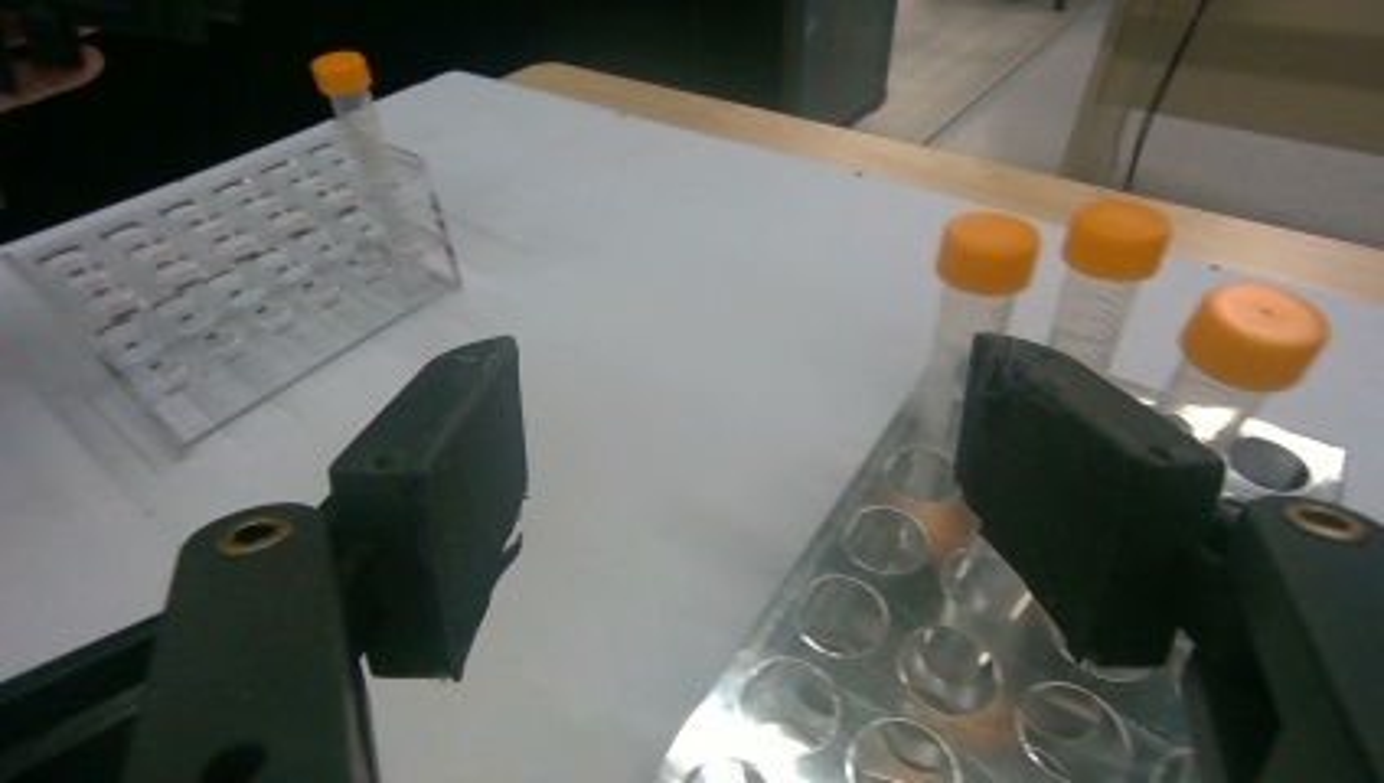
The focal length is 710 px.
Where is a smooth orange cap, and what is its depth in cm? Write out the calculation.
Pixel: (1121, 230)
Edges: (1103, 279), (1128, 205)
Size in pixels = √((1128 - 1103)² + (279 - 205)²) = 78 px
True size ≈ 1.9 cm
Distance = focal length · true size / size in pixels = 710 · 1.9 / 78 = 17.3 cm
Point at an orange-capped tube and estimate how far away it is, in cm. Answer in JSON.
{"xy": [1255, 334], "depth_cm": 12.9}
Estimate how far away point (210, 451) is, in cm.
30.0
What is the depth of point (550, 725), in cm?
21.0
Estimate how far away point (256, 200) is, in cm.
32.6
